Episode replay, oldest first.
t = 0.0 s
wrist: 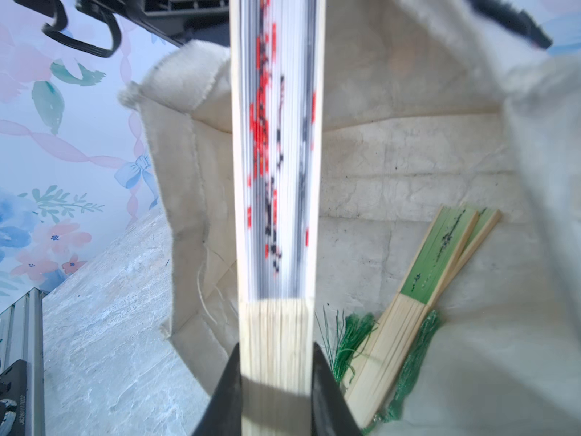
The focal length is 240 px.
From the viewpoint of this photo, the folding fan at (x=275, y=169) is 6.9 cm away.
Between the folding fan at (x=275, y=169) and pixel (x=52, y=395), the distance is 46.8 cm.
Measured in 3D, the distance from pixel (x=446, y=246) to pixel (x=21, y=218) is 74.4 cm.
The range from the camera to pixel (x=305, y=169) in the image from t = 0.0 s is 7.0 cm.
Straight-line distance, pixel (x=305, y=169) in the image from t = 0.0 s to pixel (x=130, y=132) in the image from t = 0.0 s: 67.0 cm.
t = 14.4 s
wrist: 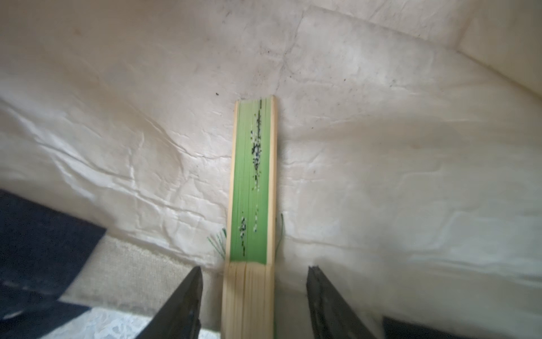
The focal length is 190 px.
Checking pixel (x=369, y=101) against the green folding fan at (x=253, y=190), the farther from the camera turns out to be pixel (x=369, y=101).
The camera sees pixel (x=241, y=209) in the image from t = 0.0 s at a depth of 6.9 cm.
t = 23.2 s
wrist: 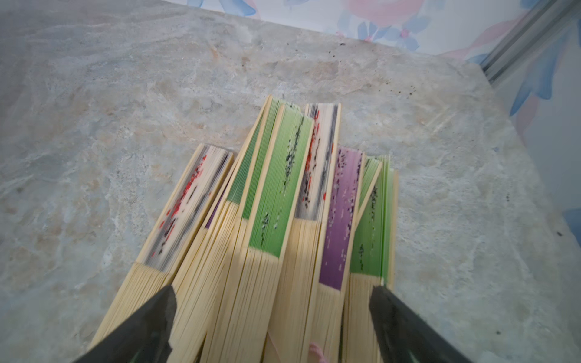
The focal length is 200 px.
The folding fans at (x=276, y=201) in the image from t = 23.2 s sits 14.2 cm from the camera.
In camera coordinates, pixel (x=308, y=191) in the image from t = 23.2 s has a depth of 15.9 cm.
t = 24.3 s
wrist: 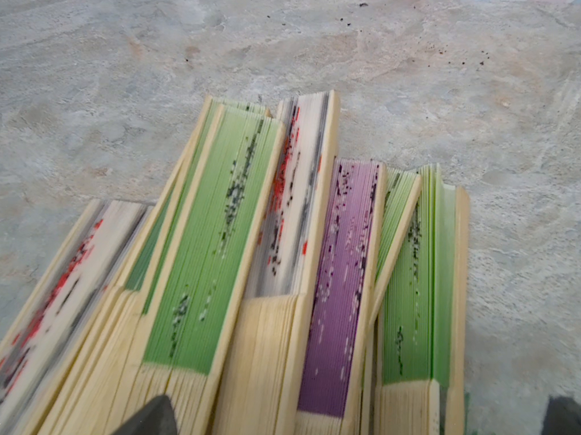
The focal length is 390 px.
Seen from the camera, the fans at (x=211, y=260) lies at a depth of 16.1 cm.
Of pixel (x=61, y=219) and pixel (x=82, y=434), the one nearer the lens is pixel (x=82, y=434).
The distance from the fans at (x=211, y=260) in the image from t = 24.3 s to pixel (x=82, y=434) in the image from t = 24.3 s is 6.4 cm.
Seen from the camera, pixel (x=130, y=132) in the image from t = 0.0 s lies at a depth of 58.3 cm.
